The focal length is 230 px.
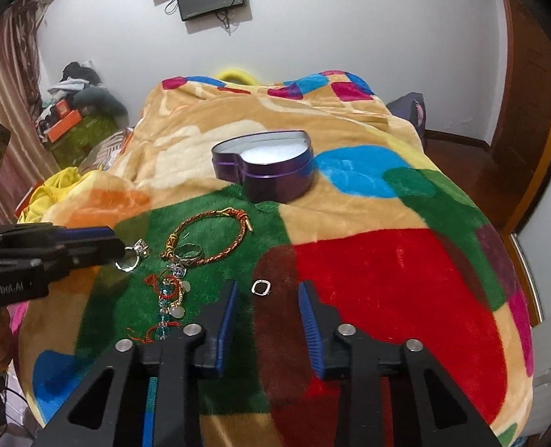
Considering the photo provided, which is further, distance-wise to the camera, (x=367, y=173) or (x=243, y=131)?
(x=243, y=131)

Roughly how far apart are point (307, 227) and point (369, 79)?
1.484 m

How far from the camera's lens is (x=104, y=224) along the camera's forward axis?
0.167 m

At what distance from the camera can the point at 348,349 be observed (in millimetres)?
67

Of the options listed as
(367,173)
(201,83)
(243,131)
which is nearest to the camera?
(367,173)

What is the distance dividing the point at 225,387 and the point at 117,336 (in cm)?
7.6

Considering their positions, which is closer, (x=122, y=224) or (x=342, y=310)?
(x=342, y=310)

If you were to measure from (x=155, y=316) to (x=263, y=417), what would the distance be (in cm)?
8.5

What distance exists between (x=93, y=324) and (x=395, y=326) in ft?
0.609

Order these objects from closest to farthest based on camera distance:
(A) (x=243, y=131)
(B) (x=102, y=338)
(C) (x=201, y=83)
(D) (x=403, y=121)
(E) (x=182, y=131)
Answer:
(B) (x=102, y=338)
(A) (x=243, y=131)
(E) (x=182, y=131)
(D) (x=403, y=121)
(C) (x=201, y=83)

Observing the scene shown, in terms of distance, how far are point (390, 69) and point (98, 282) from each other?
1.648 meters

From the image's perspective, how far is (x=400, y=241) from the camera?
0.444 ft

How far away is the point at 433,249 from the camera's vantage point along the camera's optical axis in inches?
5.03

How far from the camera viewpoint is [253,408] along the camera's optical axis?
8.0 centimetres

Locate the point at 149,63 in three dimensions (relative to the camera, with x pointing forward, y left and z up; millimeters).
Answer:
(1106, 852, 1118)

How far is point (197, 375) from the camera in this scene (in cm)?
6.1

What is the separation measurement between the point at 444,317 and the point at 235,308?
117 mm

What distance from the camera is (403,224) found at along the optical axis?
0.479 feet

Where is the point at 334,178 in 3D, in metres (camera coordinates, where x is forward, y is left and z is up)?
(0.205, -0.054, 0.042)

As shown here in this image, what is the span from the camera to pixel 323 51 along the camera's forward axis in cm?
106.5

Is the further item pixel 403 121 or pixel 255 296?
pixel 403 121

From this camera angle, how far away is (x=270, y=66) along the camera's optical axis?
1169mm

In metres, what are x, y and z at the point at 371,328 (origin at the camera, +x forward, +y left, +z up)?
(0.102, -0.050, -0.054)
